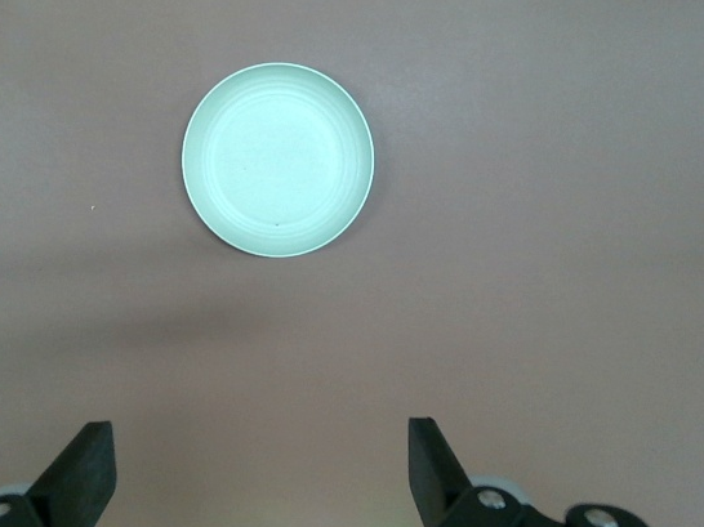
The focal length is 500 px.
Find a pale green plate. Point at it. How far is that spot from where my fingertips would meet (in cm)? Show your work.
Where the fingertips would meet: pixel (261, 428), depth ≈ 16.4 cm
Pale green plate: pixel (279, 151), depth ≈ 59.8 cm
Ahead = object depth - fingertip depth = 59.8 - 16.4 = 43.4 cm
Right of the fingertips ≈ -0.8 cm
Down from the fingertips ≈ -17.4 cm
Distance = √(ahead² + right² + down²) = √(43.4² + (-0.8)² + (-17.4)²) = 46.8 cm
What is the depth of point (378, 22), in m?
0.578
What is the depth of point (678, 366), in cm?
65.8
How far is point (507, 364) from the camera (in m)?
0.653
